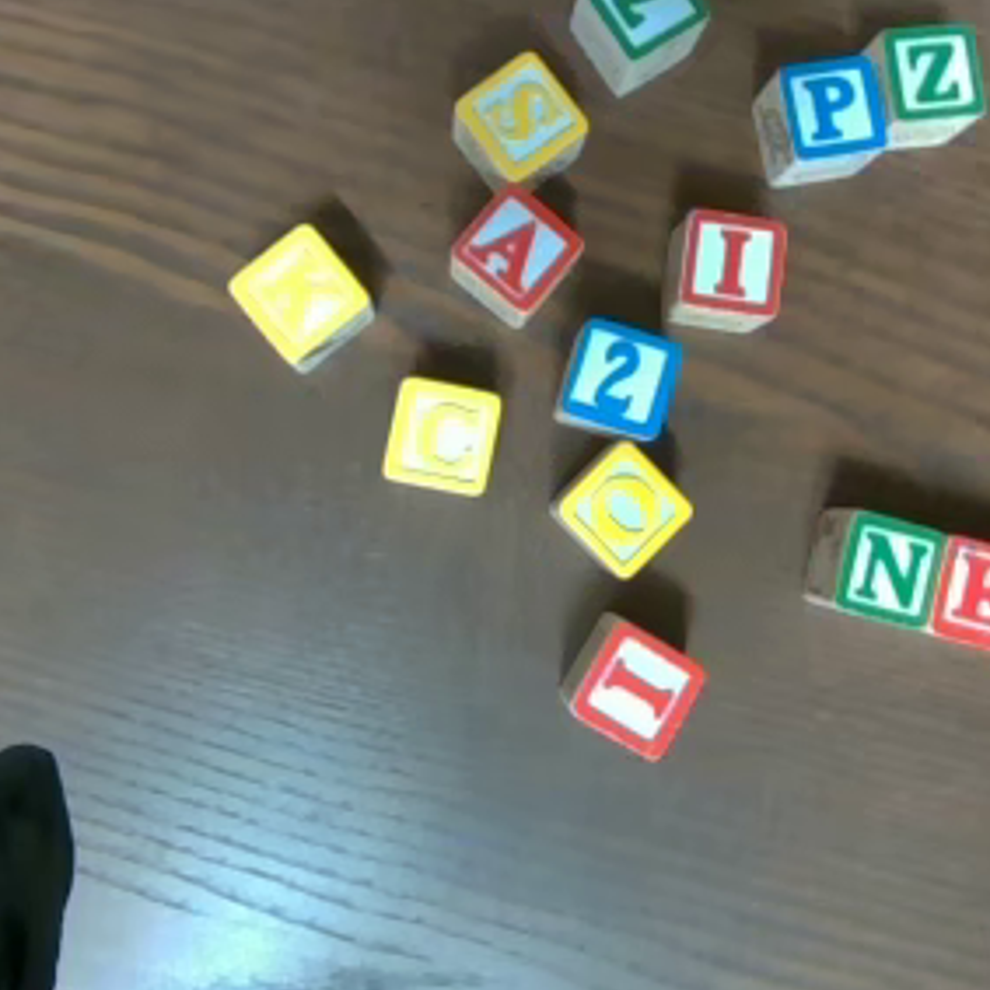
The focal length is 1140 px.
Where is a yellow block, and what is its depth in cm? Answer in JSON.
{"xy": [624, 512], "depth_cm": 32.9}
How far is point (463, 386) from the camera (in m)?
0.358
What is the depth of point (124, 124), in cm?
35.5
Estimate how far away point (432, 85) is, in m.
0.365
